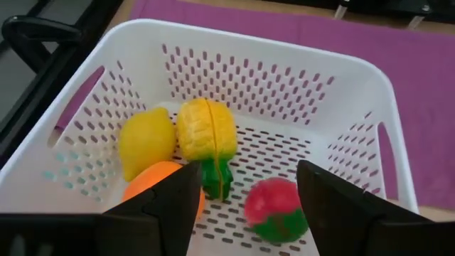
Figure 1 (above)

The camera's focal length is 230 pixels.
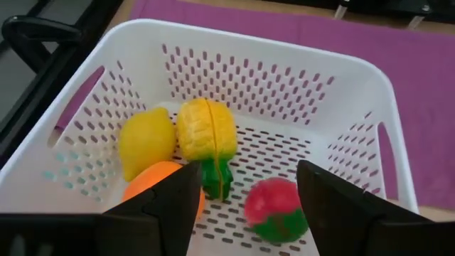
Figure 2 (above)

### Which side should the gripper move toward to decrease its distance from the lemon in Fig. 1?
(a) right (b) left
b

